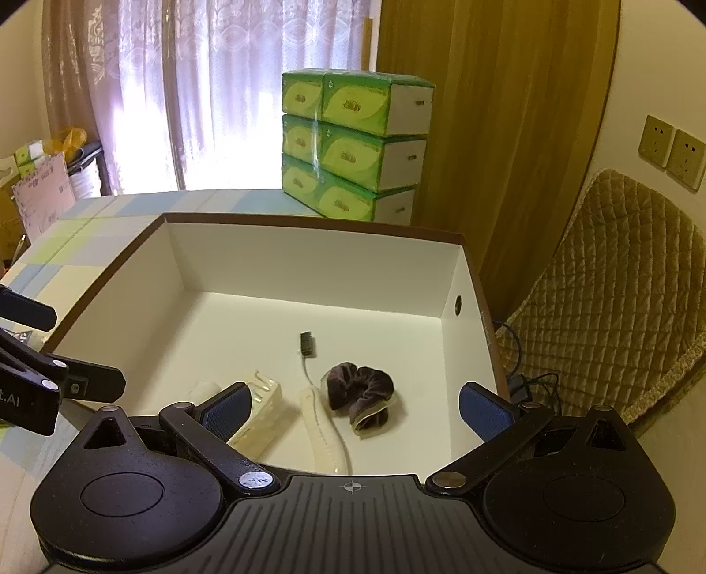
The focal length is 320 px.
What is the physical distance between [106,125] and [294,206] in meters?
1.439

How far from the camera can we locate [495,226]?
2.263 feet

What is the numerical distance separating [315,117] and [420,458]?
1.611 feet

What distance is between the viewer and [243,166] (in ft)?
4.567

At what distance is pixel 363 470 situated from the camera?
0.253 metres

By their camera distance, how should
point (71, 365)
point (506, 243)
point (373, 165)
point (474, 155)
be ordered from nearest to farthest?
point (71, 365)
point (373, 165)
point (474, 155)
point (506, 243)

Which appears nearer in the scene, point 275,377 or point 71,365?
point 71,365

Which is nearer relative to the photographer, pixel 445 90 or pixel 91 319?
pixel 91 319

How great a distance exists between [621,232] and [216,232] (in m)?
0.640

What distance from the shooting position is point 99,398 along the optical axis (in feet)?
0.416

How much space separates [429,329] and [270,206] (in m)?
0.385

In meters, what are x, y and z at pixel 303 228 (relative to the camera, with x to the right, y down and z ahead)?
(-0.048, -0.080, 0.324)

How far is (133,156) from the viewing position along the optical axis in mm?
1255

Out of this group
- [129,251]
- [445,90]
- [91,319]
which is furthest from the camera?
[445,90]

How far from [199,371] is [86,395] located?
0.202 meters

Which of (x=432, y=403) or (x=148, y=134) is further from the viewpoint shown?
(x=148, y=134)

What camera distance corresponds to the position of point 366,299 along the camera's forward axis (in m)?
0.380

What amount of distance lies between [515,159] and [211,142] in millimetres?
1300

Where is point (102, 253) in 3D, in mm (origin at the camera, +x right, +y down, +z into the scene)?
(-445, -97, 462)

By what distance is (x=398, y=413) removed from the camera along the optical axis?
11.63 inches

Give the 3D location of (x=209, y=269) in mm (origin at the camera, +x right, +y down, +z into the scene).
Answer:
(-173, -47, 376)

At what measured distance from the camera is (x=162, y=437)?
0.074 m

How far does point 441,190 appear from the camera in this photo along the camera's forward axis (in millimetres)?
638
